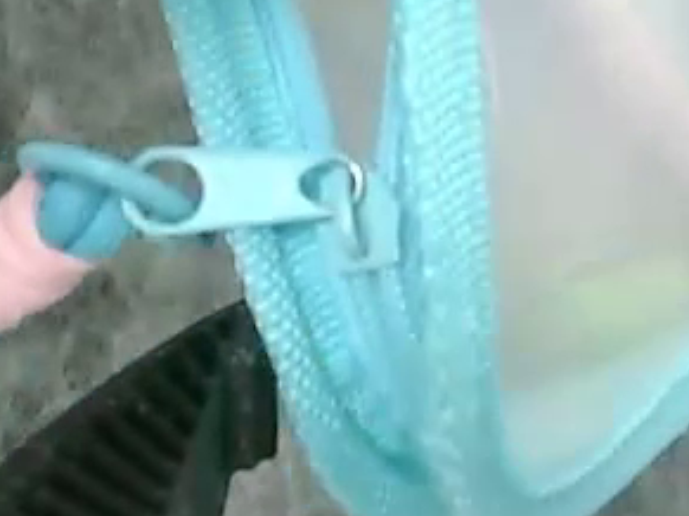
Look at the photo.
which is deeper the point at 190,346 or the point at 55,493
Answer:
point at 190,346
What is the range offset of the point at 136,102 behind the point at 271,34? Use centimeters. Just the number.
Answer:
9.4
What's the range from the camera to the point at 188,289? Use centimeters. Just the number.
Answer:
22.3
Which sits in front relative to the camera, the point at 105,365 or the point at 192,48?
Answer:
point at 192,48
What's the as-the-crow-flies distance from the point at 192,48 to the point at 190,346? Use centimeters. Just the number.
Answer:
3.6
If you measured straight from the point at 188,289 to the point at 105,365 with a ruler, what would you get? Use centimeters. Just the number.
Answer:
2.2
